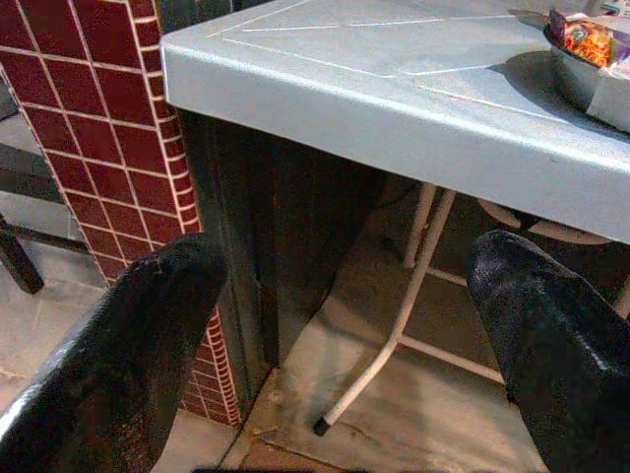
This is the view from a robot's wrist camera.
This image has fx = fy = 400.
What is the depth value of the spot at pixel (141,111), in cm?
About 32.7 centimeters

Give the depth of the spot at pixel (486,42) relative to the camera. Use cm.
About 33.4 centimeters

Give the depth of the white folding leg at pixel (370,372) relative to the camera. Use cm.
About 78.9 centimeters

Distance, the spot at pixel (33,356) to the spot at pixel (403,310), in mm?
About 760 millimeters

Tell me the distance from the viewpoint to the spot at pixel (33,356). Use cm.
About 82.6 centimeters

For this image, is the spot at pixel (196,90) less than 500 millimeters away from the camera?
Yes

